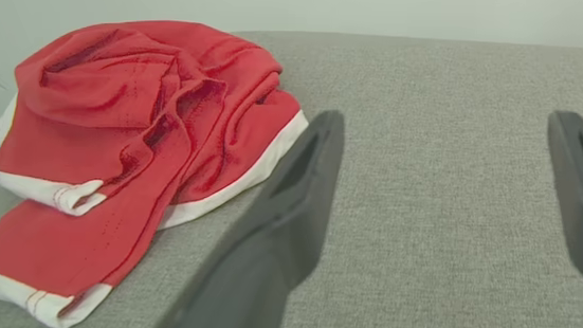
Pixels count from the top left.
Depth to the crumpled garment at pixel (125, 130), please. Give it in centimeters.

32.8 cm.

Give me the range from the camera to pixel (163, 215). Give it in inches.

11.5 in.

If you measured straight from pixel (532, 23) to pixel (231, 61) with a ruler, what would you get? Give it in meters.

0.384 m.

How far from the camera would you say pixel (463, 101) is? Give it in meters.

0.341 m.

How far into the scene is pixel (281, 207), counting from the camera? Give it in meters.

0.085 m.

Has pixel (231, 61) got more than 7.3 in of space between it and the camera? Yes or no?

Yes.

